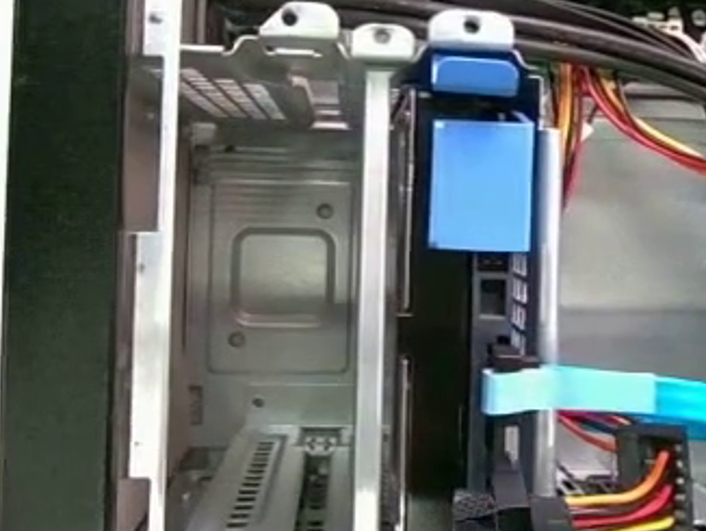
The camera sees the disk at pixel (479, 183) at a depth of 16.9 cm.
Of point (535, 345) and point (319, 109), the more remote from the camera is point (319, 109).
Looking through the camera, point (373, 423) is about 17.6 cm away.
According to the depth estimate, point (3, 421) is 15.6 cm from the camera.
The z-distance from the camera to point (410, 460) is 17.8 cm.
